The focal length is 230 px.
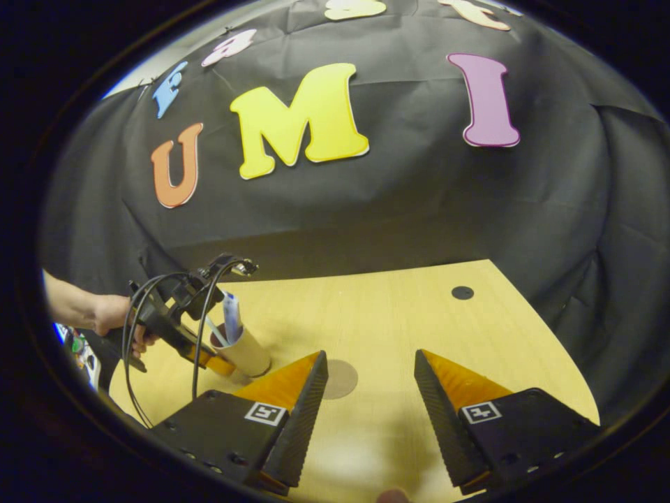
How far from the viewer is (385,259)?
57.9 centimetres

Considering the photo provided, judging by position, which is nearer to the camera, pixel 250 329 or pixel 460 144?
pixel 460 144

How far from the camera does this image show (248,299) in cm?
59.8

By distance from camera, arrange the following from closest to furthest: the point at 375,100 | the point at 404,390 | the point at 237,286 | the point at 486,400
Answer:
1. the point at 486,400
2. the point at 404,390
3. the point at 375,100
4. the point at 237,286

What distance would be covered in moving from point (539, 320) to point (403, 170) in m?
0.47

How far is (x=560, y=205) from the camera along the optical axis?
13.74 inches

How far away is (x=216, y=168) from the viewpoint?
550 millimetres

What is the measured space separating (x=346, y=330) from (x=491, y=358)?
0.923 ft

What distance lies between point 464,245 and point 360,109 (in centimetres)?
46.5

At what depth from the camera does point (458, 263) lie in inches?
21.62

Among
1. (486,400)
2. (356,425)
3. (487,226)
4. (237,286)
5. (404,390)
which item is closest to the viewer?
(486,400)

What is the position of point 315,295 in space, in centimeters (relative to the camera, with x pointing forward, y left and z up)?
(56.0, 5.3, -12.5)

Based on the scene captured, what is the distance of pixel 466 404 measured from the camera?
0.06 metres

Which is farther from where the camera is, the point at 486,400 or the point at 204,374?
the point at 204,374

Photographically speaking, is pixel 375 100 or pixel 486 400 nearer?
pixel 486 400

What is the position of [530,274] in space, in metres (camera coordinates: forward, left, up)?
(0.470, -0.565, -0.072)

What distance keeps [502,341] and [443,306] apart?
15.7 cm

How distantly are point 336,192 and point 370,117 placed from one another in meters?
0.22

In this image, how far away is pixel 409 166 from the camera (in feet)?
1.44

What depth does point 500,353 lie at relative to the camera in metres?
0.26

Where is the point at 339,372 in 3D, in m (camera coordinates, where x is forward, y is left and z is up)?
(0.326, 0.001, -0.229)

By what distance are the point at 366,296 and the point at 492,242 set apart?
0.38 meters

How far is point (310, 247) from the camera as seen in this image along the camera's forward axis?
591 millimetres
